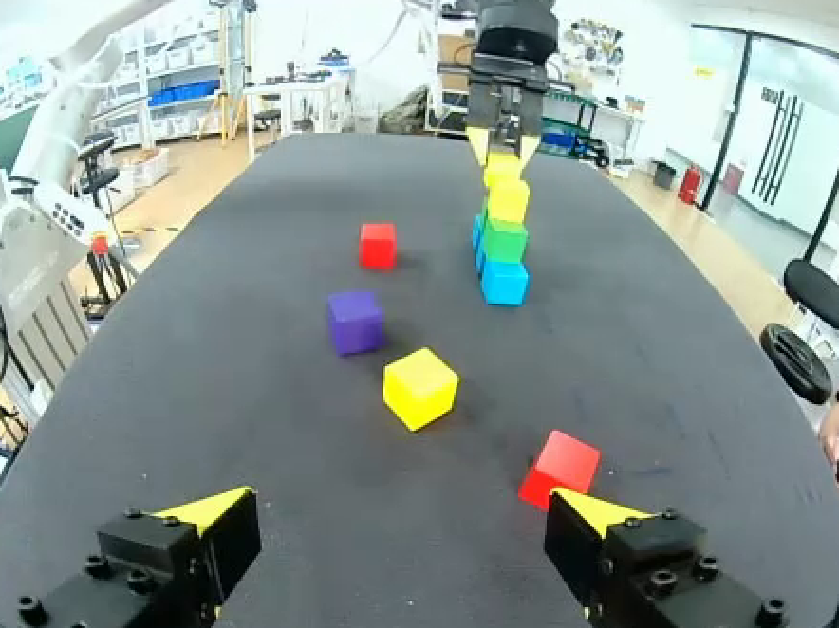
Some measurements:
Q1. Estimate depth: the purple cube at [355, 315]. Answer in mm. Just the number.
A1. 255

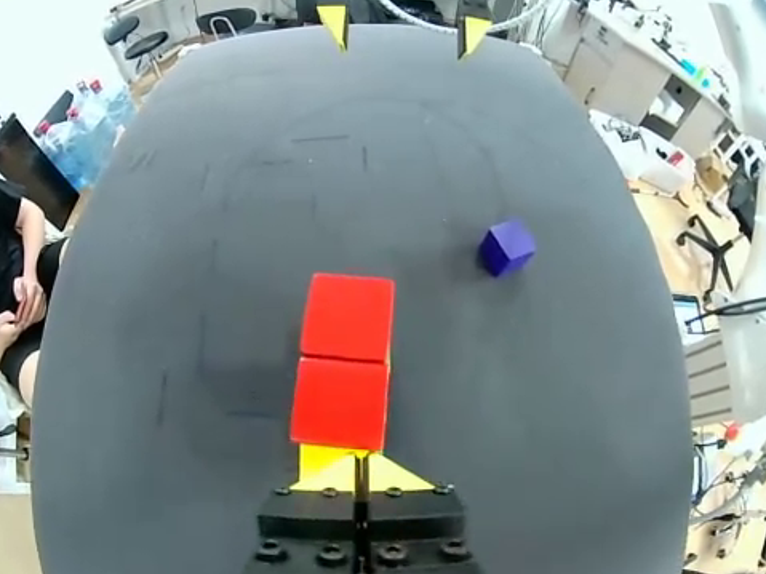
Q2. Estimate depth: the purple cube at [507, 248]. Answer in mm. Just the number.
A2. 231

